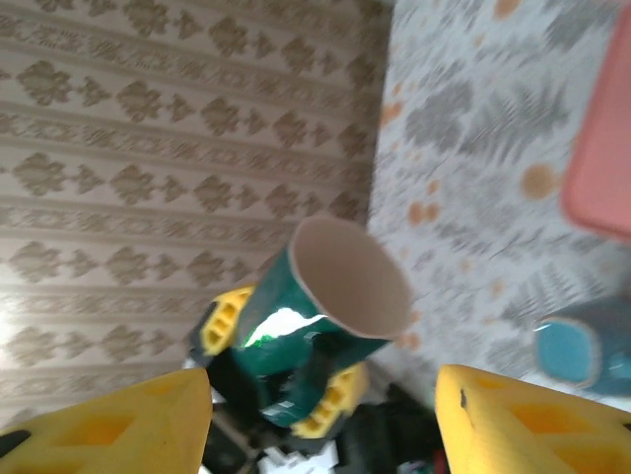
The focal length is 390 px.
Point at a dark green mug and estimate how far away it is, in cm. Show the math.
Position in the image: (331, 300)
Endpoints: (244, 371), (383, 249)
Apparent span = sqrt((383 - 244)**2 + (371 - 249)**2) = 185 px
Physical span ~ 12.0 cm
Depth = focal length * physical span / apparent span = 390 * 12.0 / 185 = 25.3 cm
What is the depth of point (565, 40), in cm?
40.2
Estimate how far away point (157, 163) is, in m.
0.670
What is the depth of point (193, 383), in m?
0.082
